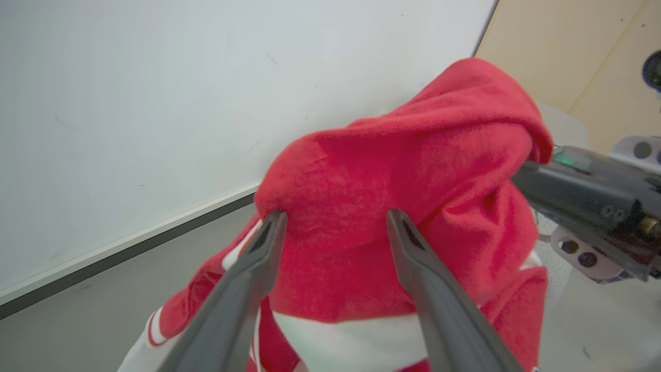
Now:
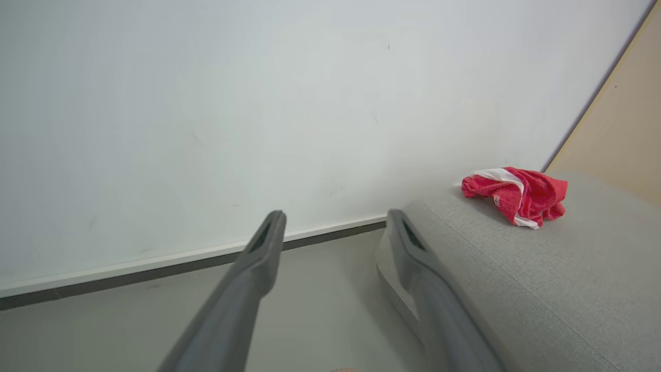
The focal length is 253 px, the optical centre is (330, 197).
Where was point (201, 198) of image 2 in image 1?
[98, 186]
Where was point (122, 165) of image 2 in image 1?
out of view
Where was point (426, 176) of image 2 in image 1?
[343, 114]
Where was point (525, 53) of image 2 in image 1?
out of view
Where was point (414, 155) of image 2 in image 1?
[326, 94]
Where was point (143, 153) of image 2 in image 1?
[6, 153]
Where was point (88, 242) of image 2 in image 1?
out of view
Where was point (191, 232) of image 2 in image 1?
[103, 224]
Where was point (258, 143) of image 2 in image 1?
[143, 112]
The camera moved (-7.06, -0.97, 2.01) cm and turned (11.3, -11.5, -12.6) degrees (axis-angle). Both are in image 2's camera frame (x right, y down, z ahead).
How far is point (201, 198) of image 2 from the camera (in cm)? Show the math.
Same point in image 1: (98, 186)
Lens distortion: too large to triangulate
Estimated depth ≈ 57.9 cm
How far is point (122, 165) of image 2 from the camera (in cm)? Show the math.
Same point in image 1: out of view, so can't triangulate
Estimated depth ≈ 46.6 cm
